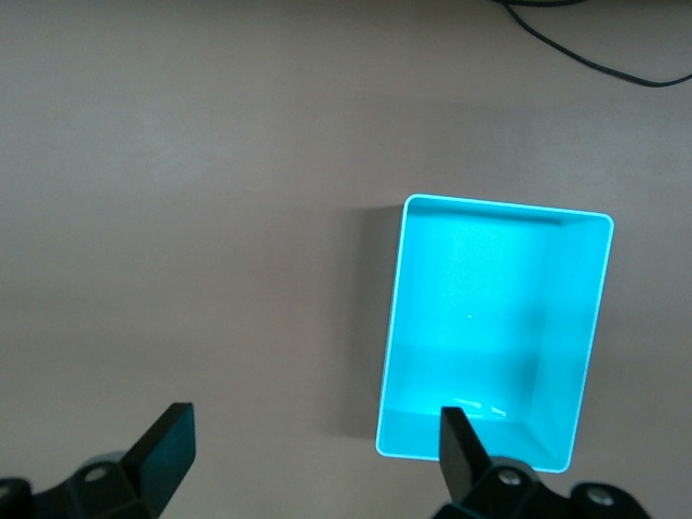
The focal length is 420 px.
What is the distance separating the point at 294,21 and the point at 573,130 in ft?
1.30

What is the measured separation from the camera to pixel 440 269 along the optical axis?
0.58 metres

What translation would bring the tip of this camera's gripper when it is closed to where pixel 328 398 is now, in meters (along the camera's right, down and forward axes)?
(-0.019, 0.141, 0.447)

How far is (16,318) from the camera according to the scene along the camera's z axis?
0.60m

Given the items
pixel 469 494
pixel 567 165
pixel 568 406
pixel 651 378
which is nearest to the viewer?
pixel 469 494

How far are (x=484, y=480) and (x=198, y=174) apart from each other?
0.55 metres

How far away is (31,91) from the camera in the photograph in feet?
1.82

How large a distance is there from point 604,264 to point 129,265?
617mm

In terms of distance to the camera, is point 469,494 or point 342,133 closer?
point 469,494

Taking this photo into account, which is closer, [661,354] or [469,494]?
[469,494]

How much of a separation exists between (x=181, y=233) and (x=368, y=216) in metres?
0.26

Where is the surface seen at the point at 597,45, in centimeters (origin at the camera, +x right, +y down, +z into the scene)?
(32.4, -28.0, 53.9)

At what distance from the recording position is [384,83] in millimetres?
549

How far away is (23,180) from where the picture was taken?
0.57m

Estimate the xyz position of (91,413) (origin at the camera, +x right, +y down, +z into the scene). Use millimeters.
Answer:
(-385, 228, 620)

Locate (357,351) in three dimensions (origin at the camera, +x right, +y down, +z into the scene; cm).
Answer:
(1.2, 13.0, 60.1)

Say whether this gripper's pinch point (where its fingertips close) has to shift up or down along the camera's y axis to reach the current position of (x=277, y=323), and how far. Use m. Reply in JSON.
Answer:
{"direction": "down", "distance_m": 0.029}

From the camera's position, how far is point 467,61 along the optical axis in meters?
0.54

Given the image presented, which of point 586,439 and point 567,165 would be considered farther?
point 586,439

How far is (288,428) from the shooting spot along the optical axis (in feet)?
2.03

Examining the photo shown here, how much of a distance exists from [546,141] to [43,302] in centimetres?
73.9

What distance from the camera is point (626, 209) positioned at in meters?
0.57

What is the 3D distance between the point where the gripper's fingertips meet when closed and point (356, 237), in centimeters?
42.5

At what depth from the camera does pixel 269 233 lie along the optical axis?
0.58m

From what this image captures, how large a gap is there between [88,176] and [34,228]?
11.0cm

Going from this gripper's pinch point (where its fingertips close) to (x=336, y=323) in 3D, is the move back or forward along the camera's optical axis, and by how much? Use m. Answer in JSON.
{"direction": "forward", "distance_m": 0.431}

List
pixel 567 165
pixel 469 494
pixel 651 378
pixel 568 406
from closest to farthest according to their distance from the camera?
pixel 469 494, pixel 568 406, pixel 567 165, pixel 651 378
